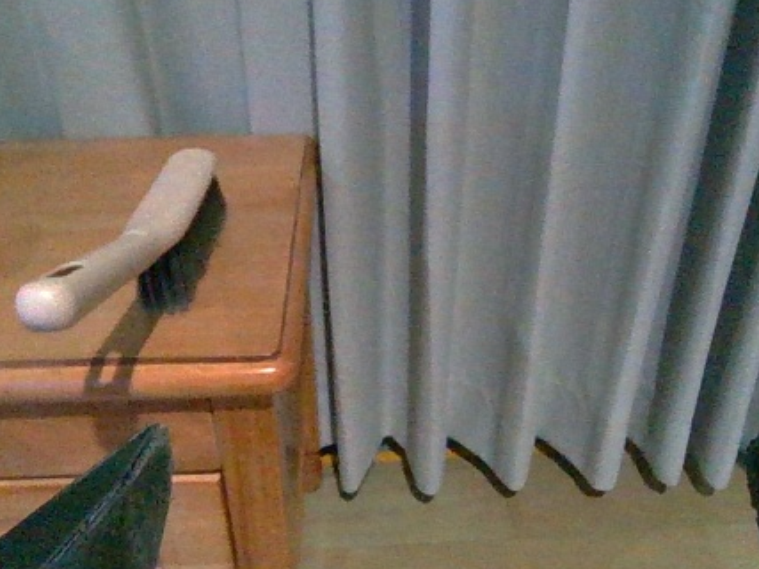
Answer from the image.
Quick one: is the brush handle located at <54, 301> leftward of the tool tip?
[1] Yes [2] No
[1] Yes
how far till the fingertips are even with the brush handle located at <54, 301>
[1] 17 centimeters [2] 78 centimeters [3] 36 centimeters
[1] 17 centimeters
